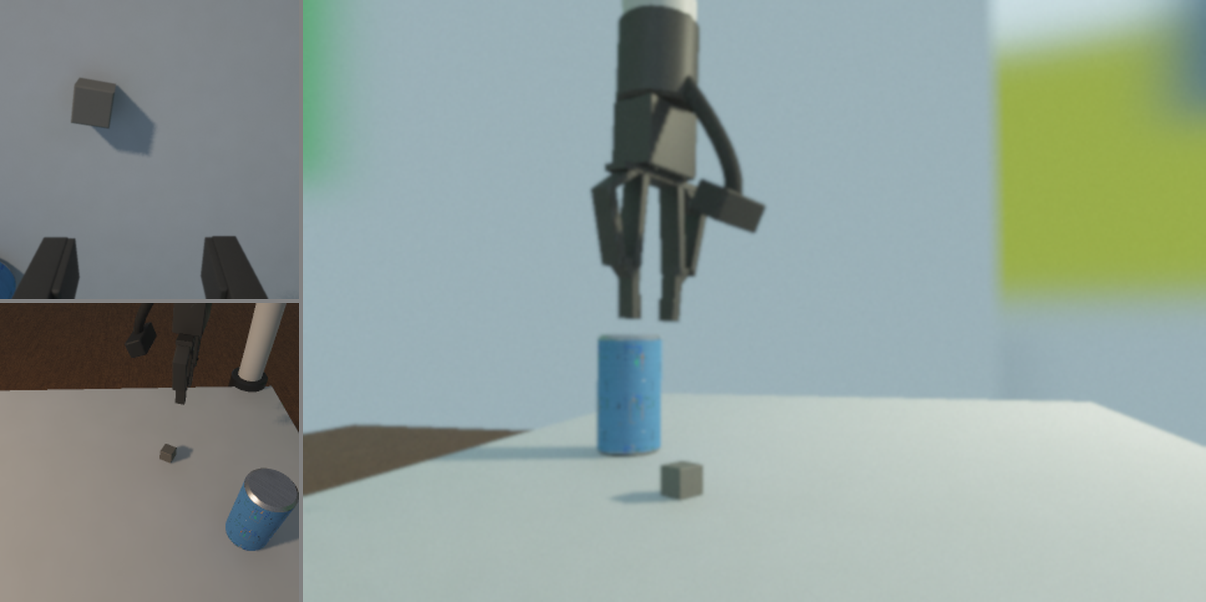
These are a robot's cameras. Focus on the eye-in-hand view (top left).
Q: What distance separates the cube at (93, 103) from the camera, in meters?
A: 0.182 meters.
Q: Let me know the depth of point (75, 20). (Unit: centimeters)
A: 18.4 centimeters.
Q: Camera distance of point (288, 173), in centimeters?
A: 23.9 centimeters.
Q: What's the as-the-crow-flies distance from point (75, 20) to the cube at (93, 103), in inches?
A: 2.0 inches.
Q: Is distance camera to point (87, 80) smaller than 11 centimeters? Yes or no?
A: No.
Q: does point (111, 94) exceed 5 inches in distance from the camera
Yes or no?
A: Yes.
